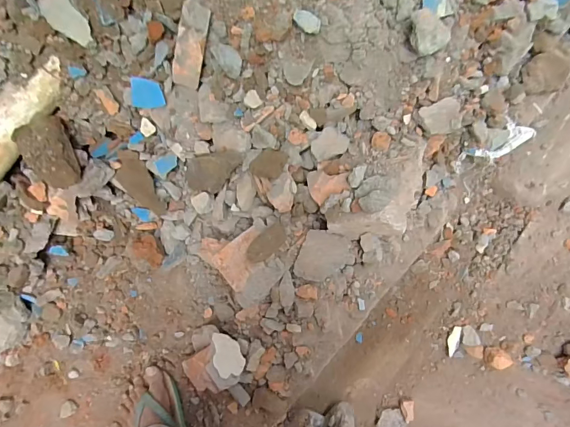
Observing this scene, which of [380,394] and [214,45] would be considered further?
[380,394]

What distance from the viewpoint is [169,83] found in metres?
0.763

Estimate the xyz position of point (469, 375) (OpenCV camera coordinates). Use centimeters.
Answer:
(43.7, 38.4, 86.0)

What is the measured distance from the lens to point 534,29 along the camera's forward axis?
0.697 m

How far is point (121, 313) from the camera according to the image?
2.843ft

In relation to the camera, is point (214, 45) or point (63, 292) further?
point (63, 292)

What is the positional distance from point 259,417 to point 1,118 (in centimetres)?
73.5

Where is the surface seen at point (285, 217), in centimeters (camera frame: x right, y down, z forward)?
(0.5, 1.1, 77.8)

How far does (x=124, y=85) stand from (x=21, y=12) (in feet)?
0.553

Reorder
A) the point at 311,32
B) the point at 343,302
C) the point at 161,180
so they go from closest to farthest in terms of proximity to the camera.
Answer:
the point at 311,32 → the point at 343,302 → the point at 161,180

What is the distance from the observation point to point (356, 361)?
0.910m

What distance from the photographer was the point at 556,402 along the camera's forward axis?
822 mm

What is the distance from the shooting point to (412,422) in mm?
871

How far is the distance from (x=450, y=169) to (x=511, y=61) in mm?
216

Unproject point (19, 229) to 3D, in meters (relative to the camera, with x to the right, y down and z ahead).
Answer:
(-0.508, 0.037, 0.802)

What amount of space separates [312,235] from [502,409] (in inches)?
24.44

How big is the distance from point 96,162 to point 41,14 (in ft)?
0.814

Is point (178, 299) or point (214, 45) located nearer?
point (214, 45)

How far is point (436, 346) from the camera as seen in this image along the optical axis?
88.6 centimetres

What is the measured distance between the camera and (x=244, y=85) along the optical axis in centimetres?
73.3

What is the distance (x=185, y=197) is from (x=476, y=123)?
604 millimetres

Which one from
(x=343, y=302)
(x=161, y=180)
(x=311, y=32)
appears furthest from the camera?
(x=161, y=180)

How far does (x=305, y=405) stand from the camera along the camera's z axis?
894mm
